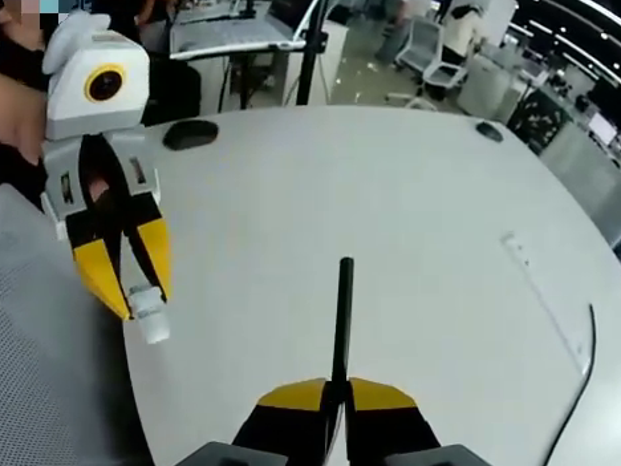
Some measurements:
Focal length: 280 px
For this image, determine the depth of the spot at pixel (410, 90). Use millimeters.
~2876 millimeters
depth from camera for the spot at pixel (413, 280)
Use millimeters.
~335 millimeters
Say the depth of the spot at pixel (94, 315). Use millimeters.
~248 millimeters
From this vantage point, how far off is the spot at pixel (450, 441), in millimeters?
~206 millimeters
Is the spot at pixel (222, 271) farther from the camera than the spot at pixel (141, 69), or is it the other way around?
the spot at pixel (222, 271)
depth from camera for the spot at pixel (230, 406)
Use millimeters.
~214 millimeters
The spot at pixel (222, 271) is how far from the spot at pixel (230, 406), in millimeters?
~148 millimeters
